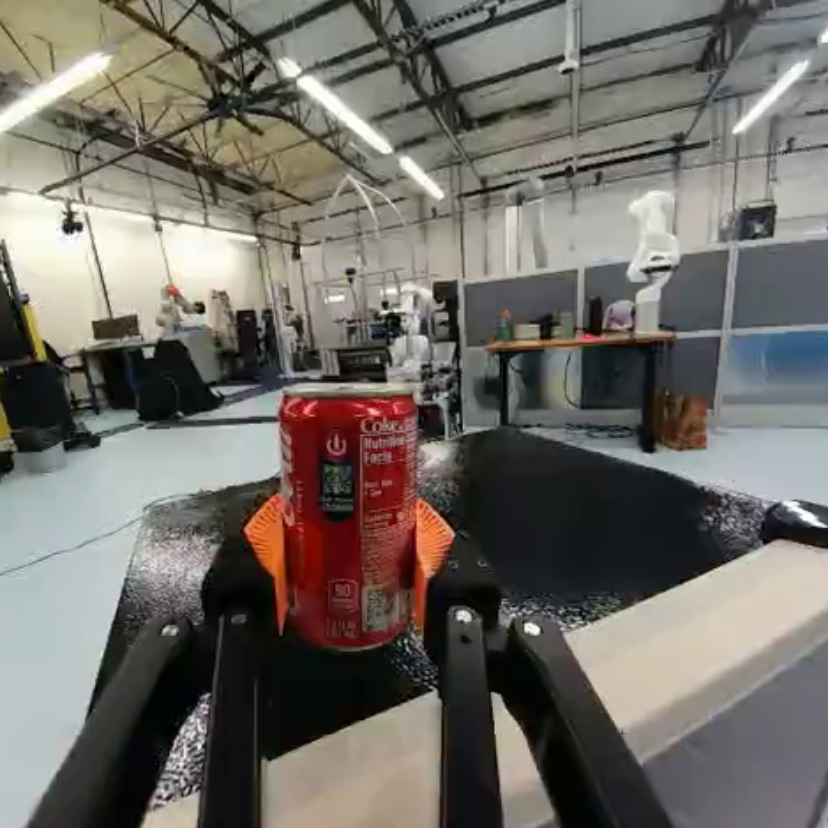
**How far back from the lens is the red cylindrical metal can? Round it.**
around 0.16 m

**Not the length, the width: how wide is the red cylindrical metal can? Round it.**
around 0.05 m

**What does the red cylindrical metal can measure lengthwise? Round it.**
around 0.11 m

